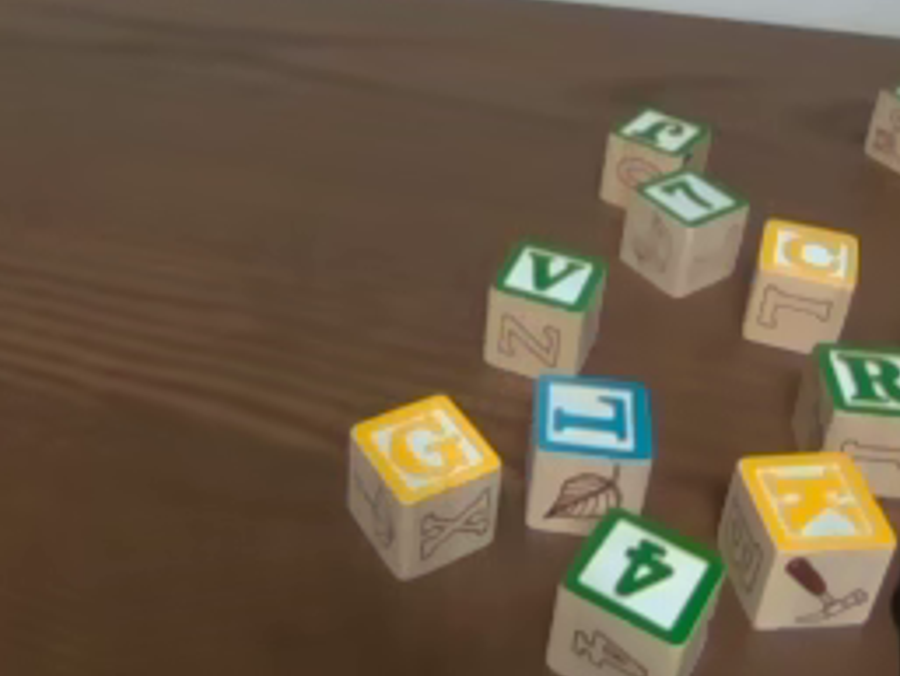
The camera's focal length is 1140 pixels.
how long the yellow block in real life
a) 4.2cm b) 6.8cm
a
Looking at the picture, what's the actual width of the yellow block?
a) 2.8cm b) 25.8cm c) 5.9cm d) 12.3cm
a
What's the range from the camera to the yellow block?
a) 36.2cm b) 62.9cm c) 189.6cm d) 109.2cm
a
